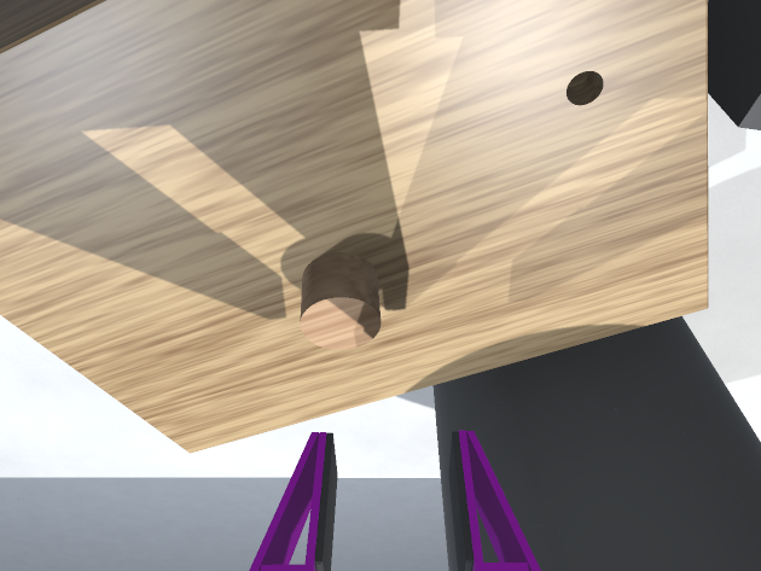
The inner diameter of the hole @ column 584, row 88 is 0.7 centimetres.
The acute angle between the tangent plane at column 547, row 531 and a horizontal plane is 88°.
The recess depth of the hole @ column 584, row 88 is 0.7 centimetres.
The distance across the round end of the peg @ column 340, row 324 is 1.7 centimetres.
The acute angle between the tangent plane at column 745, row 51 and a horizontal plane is 90°.
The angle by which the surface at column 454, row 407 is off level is 87°.
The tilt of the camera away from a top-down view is 46°.
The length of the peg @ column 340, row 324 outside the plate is 1.4 centimetres.
